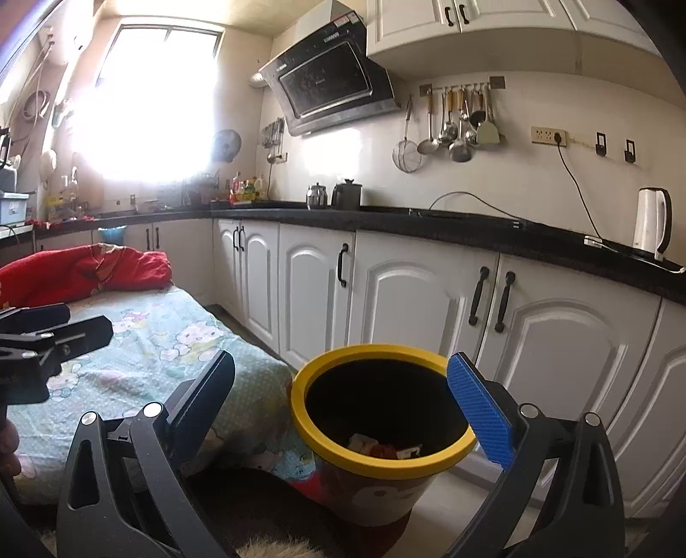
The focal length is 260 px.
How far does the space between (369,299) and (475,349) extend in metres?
0.315

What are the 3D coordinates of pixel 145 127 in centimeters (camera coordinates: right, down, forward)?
(-154.9, -122.3, 137.8)

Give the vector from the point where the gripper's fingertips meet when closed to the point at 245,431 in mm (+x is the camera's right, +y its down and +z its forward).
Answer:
(-106, 127, 111)

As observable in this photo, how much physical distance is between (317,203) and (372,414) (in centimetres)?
104.9

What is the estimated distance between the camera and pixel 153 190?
5.201 ft

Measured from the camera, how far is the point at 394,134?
3.830 feet

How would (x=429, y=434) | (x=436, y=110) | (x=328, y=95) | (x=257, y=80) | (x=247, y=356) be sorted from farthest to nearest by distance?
(x=257, y=80)
(x=328, y=95)
(x=436, y=110)
(x=429, y=434)
(x=247, y=356)

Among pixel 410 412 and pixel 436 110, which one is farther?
pixel 436 110

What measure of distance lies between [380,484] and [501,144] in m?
1.159

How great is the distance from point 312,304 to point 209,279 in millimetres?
1067

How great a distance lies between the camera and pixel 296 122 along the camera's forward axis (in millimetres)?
1555

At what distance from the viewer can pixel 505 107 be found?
75.2cm

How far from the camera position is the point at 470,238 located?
485 mm

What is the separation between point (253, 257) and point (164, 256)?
0.560m

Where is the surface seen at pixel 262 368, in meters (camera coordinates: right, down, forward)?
(-0.095, 0.105, 0.297)

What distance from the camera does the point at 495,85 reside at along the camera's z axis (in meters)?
0.749

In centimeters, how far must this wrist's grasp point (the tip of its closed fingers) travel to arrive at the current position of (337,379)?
32.3

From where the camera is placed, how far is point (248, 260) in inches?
48.65

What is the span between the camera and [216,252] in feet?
5.136

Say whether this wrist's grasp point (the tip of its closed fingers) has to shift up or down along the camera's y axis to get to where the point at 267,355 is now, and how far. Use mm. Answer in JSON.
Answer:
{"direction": "down", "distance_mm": 64}

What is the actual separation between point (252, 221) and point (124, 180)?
1.370 metres

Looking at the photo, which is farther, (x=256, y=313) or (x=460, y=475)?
(x=256, y=313)

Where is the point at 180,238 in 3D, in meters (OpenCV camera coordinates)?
(-1.003, -0.273, 1.415)

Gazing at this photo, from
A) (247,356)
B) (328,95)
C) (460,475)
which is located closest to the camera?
(247,356)

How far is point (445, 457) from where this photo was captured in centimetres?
21.1

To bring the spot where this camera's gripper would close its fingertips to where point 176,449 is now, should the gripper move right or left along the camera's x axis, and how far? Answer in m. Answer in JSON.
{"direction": "left", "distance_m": 0.051}

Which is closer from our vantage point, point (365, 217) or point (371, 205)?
point (365, 217)
